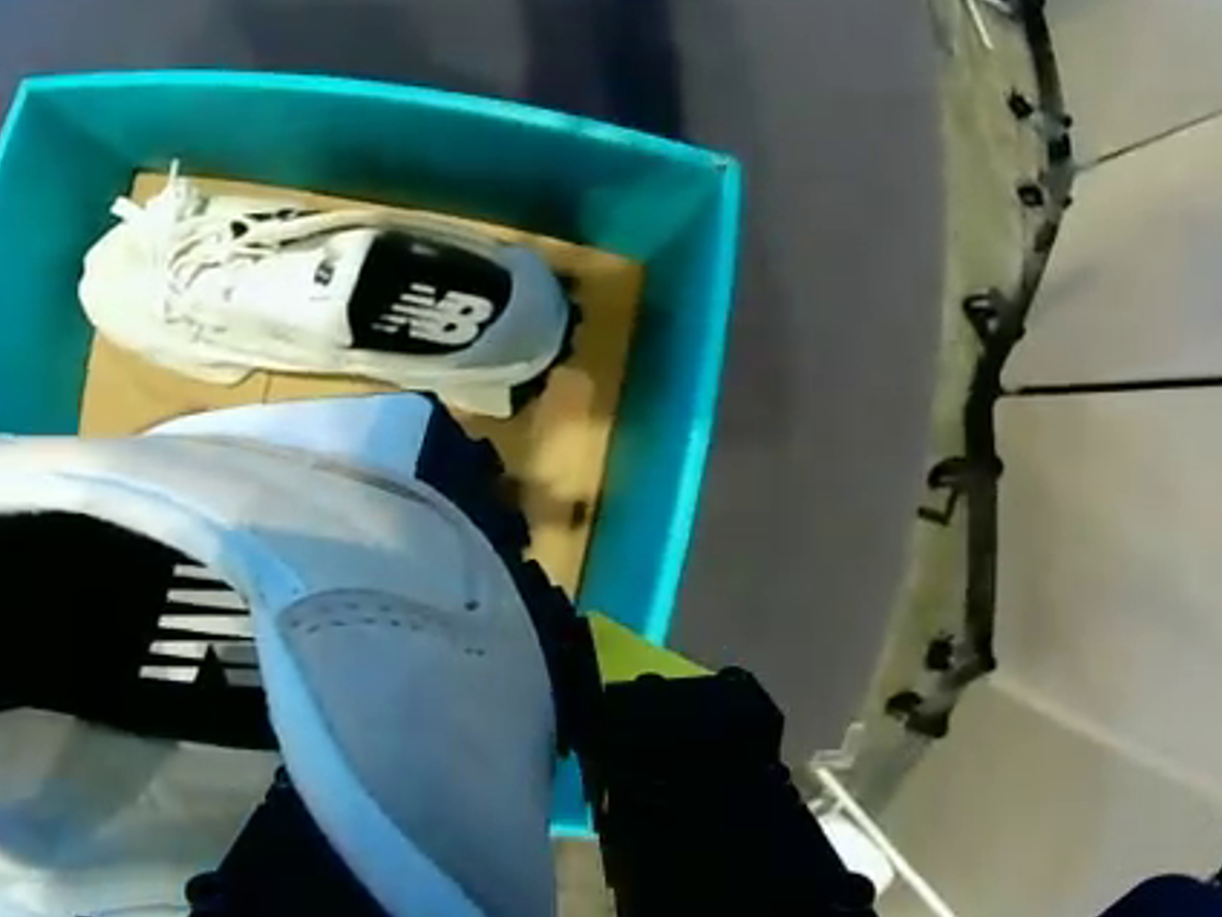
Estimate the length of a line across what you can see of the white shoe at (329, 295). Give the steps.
Physical size ≈ 7.7 cm
Endpoints: (317, 376), (343, 208)
Size in pixels = sqrt((343 - 317)^2 + (376 - 208)^2) = 170 px
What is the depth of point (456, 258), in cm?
30.0
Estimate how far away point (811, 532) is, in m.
0.370
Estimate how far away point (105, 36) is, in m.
0.354
